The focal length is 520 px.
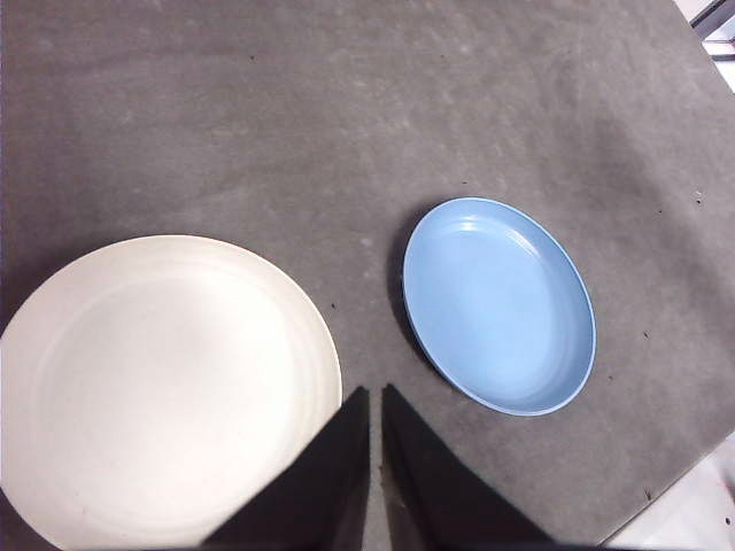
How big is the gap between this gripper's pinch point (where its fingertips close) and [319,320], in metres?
0.272

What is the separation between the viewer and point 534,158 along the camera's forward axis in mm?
586

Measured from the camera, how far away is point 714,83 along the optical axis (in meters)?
0.858

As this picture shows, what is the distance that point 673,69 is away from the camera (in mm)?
814

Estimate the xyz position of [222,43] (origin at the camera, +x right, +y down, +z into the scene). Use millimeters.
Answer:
(-137, -208, 466)

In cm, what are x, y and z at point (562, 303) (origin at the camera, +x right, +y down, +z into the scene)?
(17.8, 2.6, 50.2)

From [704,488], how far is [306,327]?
0.409 m

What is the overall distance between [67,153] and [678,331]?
0.602m

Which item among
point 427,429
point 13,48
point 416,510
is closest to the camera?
point 416,510

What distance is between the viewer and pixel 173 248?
35.6 centimetres

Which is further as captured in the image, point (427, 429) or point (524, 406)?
point (524, 406)

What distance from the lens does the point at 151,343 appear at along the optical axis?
343 millimetres

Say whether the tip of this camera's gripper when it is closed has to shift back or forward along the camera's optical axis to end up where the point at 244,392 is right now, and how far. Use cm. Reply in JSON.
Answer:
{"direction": "forward", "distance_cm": 23.2}

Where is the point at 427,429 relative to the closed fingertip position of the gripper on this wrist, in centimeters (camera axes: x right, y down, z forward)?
(0.9, 0.0, -2.4)

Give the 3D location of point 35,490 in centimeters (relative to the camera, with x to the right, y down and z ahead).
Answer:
(-18.2, 11.5, 27.9)

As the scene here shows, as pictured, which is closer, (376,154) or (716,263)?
(376,154)

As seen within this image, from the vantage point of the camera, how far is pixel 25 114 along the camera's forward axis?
36.9cm

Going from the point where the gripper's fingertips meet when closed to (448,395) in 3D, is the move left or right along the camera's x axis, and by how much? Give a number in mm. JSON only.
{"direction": "right", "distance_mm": 57}

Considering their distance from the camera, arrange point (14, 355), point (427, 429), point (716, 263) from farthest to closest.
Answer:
1. point (716, 263)
2. point (14, 355)
3. point (427, 429)

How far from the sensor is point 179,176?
0.399 m

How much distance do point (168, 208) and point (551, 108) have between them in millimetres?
471

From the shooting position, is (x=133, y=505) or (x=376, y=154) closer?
(x=133, y=505)

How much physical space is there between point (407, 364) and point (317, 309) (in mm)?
84

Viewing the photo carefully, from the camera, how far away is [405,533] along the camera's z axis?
0.089 m

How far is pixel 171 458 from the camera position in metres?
0.322

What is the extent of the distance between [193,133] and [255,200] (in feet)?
0.238

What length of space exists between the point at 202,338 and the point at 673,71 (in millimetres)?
818
